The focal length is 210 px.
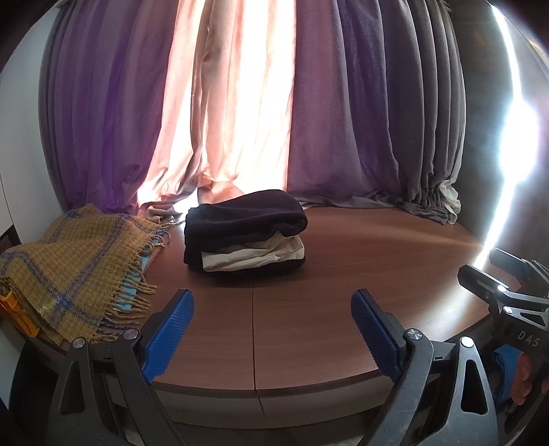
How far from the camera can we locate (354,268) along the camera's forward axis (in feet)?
1.537

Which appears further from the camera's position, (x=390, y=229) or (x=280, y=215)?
(x=390, y=229)

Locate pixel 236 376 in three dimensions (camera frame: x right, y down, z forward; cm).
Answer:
(-5.2, 20.4, 25.2)

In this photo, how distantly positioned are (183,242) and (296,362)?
1.462ft

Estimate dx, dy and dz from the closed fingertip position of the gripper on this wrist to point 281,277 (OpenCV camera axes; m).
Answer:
(0.020, 0.056, 0.318)

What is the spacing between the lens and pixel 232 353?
0.287m

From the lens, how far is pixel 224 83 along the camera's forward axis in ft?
1.479

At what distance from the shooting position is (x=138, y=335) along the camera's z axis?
69mm

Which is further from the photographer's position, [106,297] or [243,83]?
[243,83]

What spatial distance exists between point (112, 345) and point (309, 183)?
695mm

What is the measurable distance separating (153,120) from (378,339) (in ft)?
2.232

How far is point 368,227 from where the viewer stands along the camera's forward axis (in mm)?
645

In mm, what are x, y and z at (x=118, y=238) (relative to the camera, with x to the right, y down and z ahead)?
(-420, 10, 469)

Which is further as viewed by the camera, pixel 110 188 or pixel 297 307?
pixel 110 188

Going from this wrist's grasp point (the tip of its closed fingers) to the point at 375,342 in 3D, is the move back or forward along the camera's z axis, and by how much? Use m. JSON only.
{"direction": "back", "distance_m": 0.050}

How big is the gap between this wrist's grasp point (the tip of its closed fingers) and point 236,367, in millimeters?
218

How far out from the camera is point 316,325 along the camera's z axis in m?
0.336

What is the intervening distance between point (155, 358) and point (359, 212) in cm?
78.1

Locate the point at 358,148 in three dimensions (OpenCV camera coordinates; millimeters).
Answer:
(309, -310, 666)

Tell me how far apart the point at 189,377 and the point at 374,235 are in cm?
60.3

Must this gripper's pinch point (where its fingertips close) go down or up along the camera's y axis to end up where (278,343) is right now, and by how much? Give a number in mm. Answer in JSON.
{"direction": "down", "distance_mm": 138}

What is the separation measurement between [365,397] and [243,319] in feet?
0.806

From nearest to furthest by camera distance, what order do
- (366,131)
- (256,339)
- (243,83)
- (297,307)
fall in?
(256,339)
(297,307)
(243,83)
(366,131)

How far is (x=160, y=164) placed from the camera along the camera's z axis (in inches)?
22.00

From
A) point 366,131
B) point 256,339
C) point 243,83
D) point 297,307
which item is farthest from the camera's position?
point 366,131

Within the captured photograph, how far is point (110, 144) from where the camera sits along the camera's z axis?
47.3 cm

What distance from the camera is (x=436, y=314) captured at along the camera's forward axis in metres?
0.321
